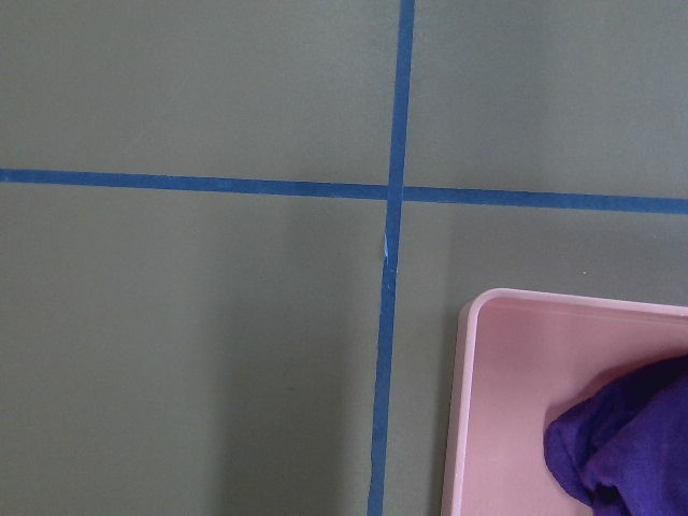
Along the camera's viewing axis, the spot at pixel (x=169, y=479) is 0.35 m out.
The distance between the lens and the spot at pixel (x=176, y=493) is 0.35 m.
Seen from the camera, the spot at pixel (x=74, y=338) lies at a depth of 0.36 m.
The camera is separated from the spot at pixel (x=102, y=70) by 0.37 m.
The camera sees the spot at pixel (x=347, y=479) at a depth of 0.34 m.
